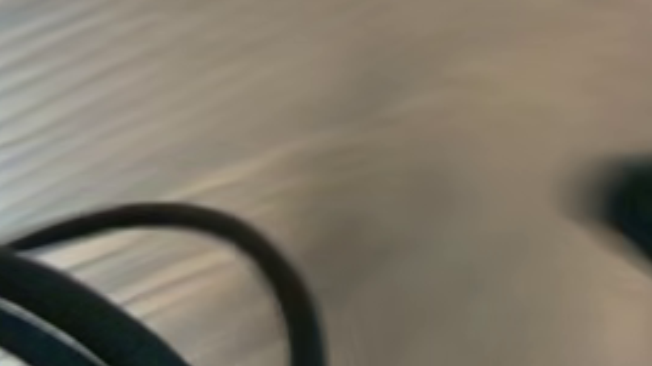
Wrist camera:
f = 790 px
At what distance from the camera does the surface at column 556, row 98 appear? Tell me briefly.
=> Approximately 57 centimetres.
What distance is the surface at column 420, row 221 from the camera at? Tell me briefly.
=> 47 centimetres or so.
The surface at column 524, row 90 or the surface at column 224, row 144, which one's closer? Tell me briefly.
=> It's the surface at column 224, row 144.
